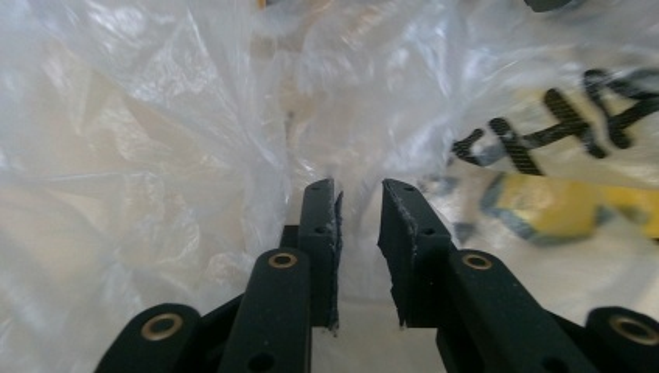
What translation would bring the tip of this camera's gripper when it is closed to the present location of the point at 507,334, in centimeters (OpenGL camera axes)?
(1.7, -1.5, 6.4)

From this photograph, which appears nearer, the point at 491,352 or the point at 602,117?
the point at 491,352

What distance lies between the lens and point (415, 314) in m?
0.078

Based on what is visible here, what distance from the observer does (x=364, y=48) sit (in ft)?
0.485

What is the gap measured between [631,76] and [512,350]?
0.096 metres

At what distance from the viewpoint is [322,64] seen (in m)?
0.149

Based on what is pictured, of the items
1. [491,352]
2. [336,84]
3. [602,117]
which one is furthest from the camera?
[336,84]

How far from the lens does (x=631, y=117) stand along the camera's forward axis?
0.095 m

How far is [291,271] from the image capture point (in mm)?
67

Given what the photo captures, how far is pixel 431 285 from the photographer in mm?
75

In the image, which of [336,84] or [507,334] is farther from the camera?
[336,84]

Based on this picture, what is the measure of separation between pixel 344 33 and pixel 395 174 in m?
0.068

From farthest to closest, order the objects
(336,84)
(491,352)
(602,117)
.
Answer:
(336,84) → (602,117) → (491,352)

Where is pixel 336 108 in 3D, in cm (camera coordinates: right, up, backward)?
(0.3, 3.4, -14.6)

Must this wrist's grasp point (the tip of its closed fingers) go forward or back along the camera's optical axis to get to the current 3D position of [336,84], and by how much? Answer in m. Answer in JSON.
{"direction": "forward", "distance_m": 0.034}

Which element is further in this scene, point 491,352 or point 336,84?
point 336,84

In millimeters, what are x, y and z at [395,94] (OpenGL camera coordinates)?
(28, 39, -142)

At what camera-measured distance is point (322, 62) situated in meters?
0.149

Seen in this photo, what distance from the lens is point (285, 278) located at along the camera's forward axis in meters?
0.065

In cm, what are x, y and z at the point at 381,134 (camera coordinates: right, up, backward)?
(2.1, 2.2, -14.0)

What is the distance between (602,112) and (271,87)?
0.405ft

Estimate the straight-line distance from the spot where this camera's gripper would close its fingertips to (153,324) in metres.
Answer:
0.070

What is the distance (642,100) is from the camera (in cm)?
9.6

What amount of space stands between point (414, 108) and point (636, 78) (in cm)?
6.9

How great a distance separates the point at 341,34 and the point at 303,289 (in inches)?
4.86

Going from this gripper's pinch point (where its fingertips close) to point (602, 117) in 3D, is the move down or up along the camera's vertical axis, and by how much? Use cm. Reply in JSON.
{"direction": "up", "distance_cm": 2.8}
